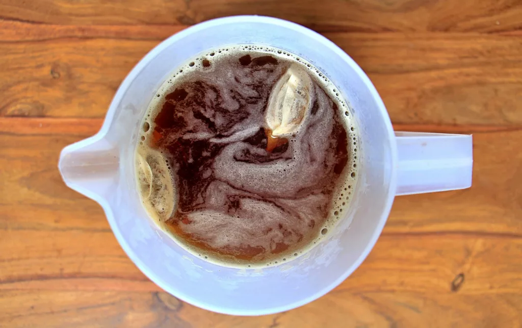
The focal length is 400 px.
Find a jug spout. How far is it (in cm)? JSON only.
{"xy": [90, 167], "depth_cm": 17.3}
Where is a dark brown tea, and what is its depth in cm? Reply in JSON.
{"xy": [246, 156], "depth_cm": 21.5}
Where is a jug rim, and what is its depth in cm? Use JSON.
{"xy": [307, 34], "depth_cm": 17.8}
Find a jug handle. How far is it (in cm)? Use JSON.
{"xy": [433, 161], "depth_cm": 17.7}
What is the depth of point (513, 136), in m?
0.216
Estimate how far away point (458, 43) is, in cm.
21.3
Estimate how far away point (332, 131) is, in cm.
21.5
